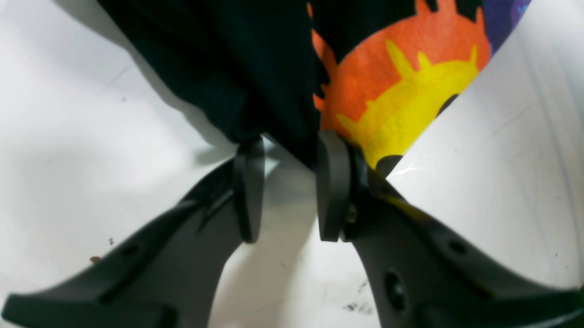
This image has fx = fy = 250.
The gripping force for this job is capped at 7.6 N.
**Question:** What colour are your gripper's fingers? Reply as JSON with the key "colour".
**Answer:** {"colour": "black"}

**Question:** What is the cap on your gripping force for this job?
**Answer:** Your gripping force is capped at 7.6 N.

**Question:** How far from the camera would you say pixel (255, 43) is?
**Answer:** 9.4 cm.

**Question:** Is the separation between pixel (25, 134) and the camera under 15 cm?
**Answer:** Yep.

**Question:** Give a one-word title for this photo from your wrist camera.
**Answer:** Gripping

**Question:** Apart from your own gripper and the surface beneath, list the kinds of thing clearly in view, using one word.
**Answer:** Fabric

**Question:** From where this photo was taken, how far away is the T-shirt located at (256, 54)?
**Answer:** 9.5 cm.

